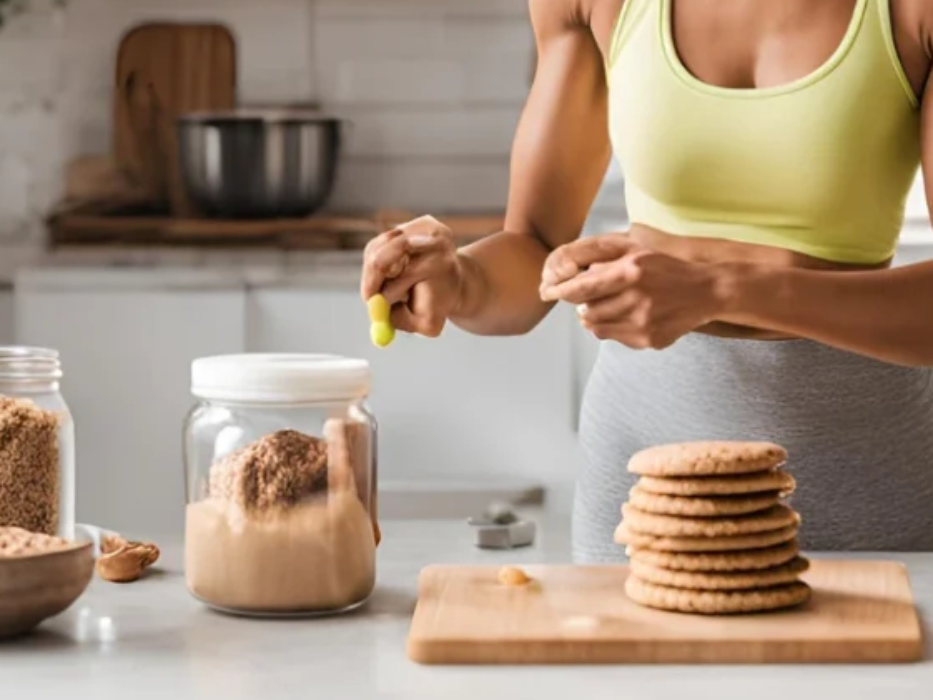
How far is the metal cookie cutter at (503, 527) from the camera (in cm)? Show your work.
Edges: (471, 526), (536, 526)
Physical size across the view ~ 5.7 cm
Apparent size = 536 - 471 = 65 px
Focal length ~ 2330 px
Distance = focal length * physical size / apparent size = 2330 * 5.7 / 65 = 204.3 cm
